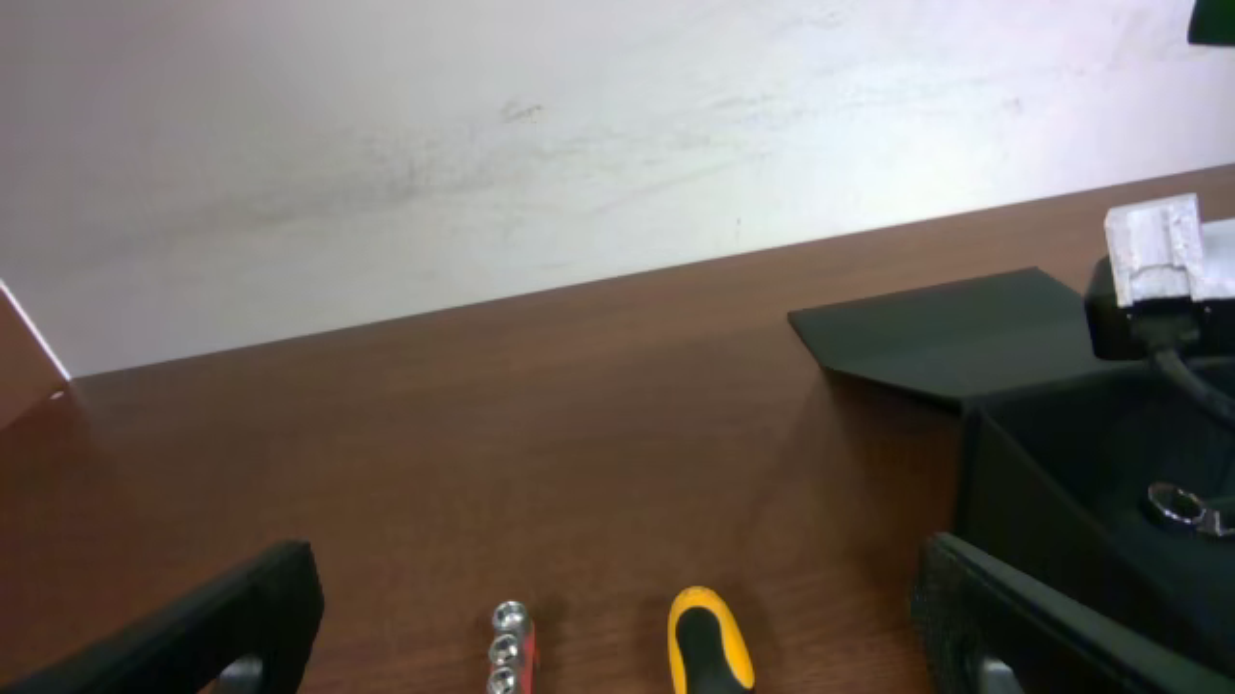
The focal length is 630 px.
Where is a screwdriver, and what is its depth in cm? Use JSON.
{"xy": [709, 658], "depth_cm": 23.0}
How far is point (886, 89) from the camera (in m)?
0.57
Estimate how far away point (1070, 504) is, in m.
0.21
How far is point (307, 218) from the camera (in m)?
0.58
